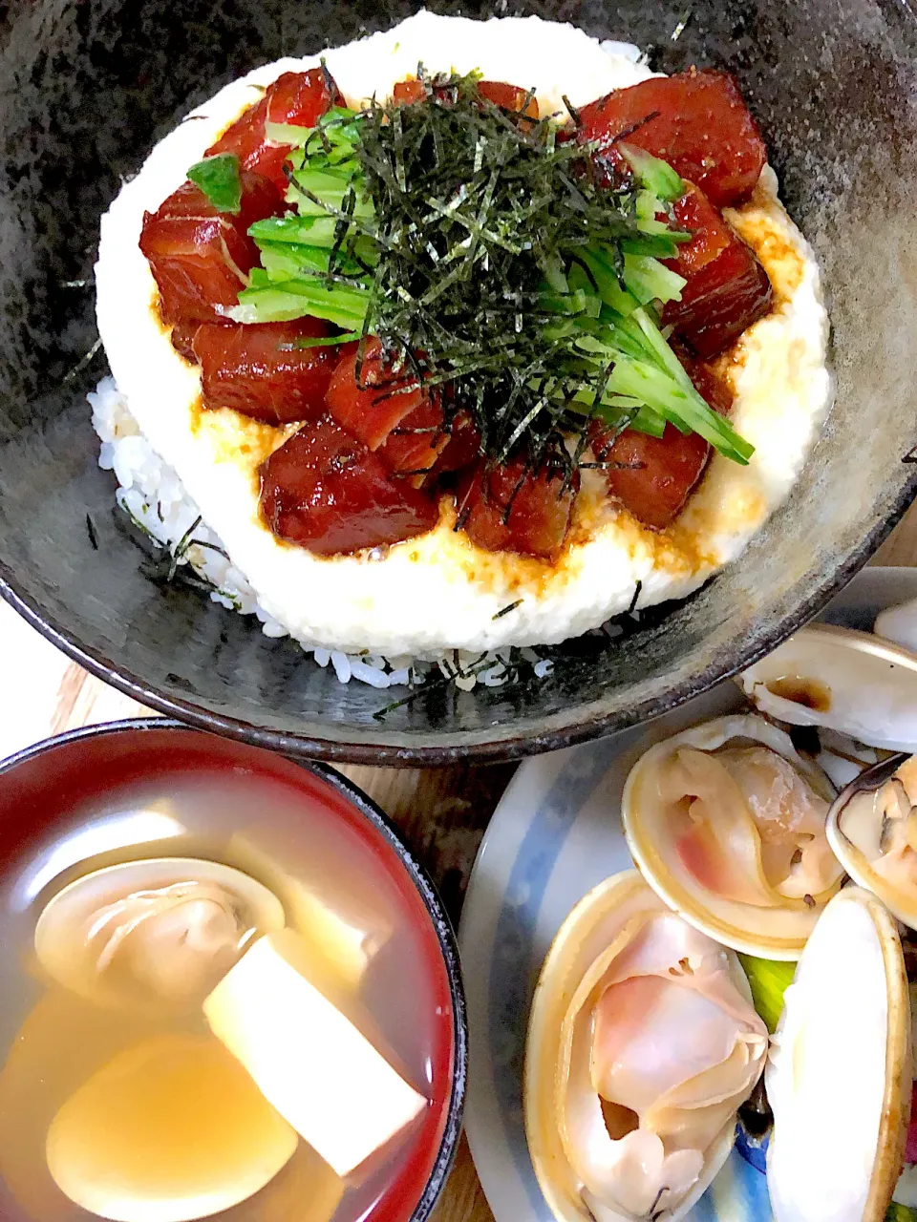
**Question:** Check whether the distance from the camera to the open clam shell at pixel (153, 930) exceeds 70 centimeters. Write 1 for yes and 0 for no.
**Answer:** 0

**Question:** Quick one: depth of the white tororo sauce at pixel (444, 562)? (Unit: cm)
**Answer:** 24.8 centimeters

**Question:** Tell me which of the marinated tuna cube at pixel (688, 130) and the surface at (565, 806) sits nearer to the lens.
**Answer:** The marinated tuna cube at pixel (688, 130)

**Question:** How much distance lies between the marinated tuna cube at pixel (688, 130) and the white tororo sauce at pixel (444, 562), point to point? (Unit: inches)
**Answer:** 3.3 inches

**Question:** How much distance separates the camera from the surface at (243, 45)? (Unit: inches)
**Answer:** 11.1 inches

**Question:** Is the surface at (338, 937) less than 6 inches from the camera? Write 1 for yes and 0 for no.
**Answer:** 0

